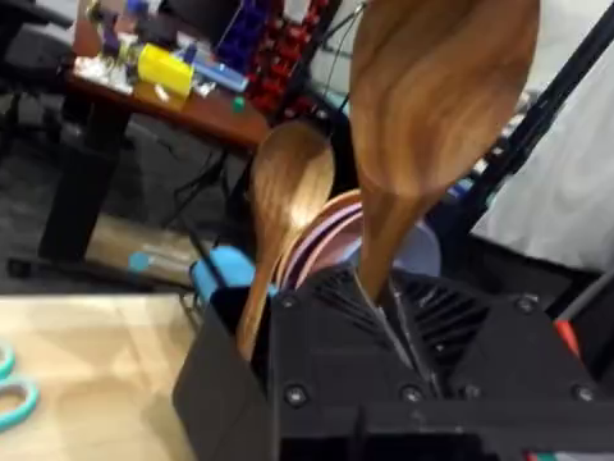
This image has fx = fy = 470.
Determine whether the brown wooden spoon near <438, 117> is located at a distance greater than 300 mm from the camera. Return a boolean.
False
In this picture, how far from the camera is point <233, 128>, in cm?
The distance between the lens and point <233, 128> is 154.6 cm.
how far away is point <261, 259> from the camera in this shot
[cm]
Looking through the camera, point <261, 259> is about 32.1 cm away.
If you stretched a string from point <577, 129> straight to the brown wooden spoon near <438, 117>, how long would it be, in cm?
As the crow flies, point <577, 129> to the brown wooden spoon near <438, 117> is 156.9 cm.
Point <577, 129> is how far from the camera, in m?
The distance between the lens and point <577, 129> is 1.505 m.
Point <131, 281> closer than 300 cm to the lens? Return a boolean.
True
